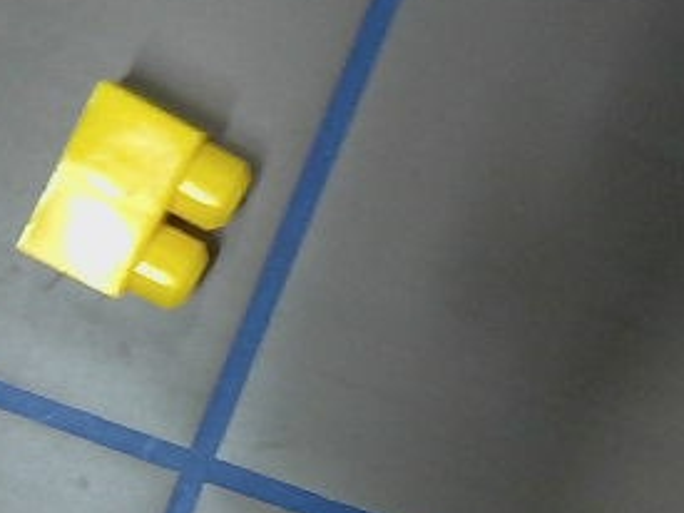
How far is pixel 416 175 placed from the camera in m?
0.43

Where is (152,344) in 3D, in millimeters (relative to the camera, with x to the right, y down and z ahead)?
(-69, 33, 434)

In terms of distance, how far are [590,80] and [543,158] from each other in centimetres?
3.2

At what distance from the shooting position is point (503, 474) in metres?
0.44

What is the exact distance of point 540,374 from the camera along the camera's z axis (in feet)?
1.43

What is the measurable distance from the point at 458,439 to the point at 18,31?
0.21 m

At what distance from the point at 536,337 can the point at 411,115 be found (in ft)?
0.31

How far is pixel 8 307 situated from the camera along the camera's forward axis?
432 mm

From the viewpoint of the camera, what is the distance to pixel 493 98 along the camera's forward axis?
1.388 feet

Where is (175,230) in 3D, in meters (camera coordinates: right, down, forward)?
(-0.057, -0.008, 0.411)

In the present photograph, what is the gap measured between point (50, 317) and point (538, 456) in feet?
0.62

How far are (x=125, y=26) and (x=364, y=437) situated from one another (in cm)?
17.0

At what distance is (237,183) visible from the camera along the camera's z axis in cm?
40.5

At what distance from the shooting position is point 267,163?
426mm

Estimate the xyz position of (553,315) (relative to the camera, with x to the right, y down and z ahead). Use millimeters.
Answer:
(80, 22, 432)

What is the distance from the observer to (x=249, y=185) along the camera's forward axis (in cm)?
42.7

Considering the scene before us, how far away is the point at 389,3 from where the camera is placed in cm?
42.0

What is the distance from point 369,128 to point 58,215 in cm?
11.2
